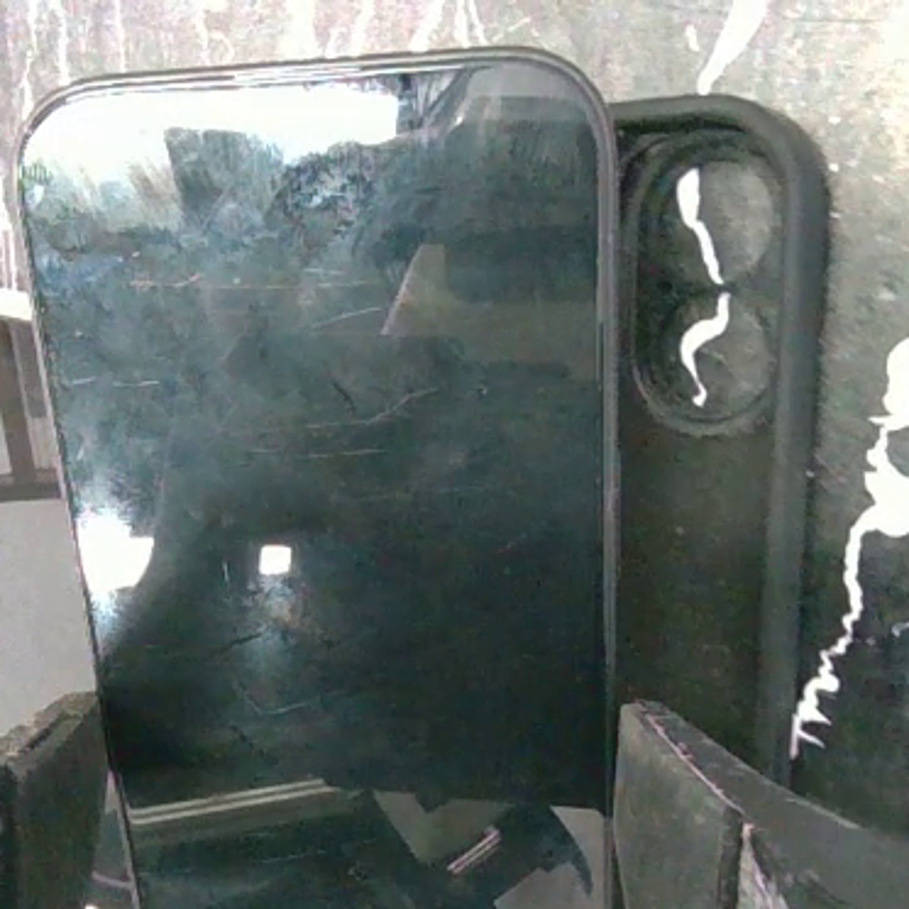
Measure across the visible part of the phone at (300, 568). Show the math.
Physical size ≈ 7.0 cm
Opposite edges: (81, 568), (612, 568)
Size in pixels = 612 − 81 = 531 px
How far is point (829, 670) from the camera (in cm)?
16.0
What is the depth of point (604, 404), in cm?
13.0
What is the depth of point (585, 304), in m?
0.126
